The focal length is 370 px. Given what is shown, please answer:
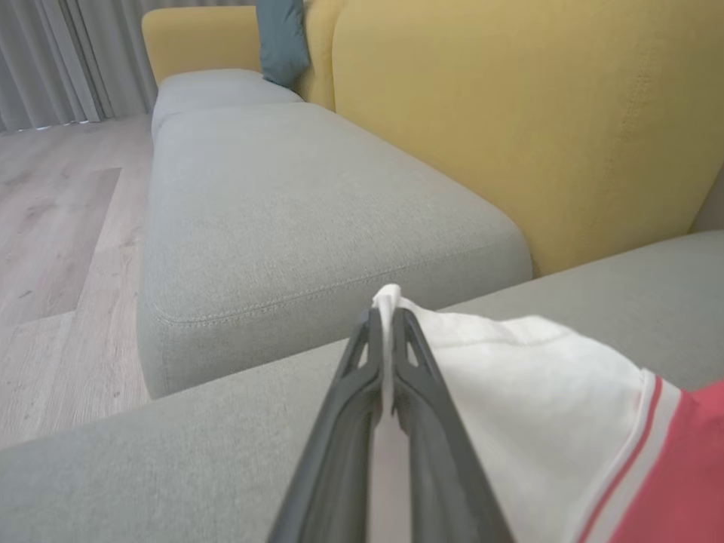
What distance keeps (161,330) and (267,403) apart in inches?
8.41

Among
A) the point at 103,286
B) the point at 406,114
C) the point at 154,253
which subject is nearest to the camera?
the point at 154,253

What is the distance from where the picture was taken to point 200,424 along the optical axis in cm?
26.1

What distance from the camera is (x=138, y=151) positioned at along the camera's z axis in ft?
6.944

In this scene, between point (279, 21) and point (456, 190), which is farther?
point (279, 21)

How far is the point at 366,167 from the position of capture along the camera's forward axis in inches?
27.63

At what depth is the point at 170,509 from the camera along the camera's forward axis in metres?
0.206

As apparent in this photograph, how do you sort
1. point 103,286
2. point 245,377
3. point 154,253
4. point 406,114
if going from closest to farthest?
point 245,377 < point 154,253 < point 406,114 < point 103,286

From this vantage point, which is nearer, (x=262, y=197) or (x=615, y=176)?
(x=615, y=176)

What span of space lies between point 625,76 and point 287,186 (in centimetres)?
48.8

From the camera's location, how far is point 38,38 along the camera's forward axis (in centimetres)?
254.0

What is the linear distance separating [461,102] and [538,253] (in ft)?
1.076

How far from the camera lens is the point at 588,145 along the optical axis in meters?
0.485

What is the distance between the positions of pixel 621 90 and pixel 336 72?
1.035m

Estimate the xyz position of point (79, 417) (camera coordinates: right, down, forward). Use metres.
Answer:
(-0.536, 0.278, 0.703)

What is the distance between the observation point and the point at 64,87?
2.724 metres

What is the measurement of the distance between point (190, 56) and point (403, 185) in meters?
2.221

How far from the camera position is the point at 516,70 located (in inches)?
22.26

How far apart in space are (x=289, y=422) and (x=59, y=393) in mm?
773

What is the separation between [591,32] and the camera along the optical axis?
17.83 inches

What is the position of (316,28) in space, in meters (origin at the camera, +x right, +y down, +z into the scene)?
(-0.163, -0.886, 1.376)

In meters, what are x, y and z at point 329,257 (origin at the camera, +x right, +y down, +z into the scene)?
(-0.040, -0.017, 0.471)

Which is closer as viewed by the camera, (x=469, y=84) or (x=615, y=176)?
(x=615, y=176)
